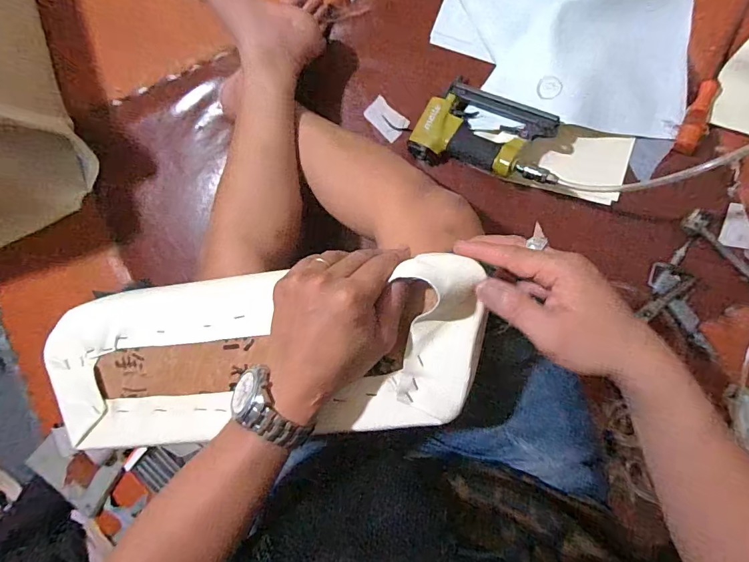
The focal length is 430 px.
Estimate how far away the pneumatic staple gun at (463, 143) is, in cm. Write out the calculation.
Endpoints: (421, 114), (554, 136)
Real size ≈ 21.0 cm
Size in pixels = √((554 − 421)² + (136 − 114)²) = 135 px
Depth = focal length × real size / size in pixels = 430 × 21.0 / 135 = 66.9 cm
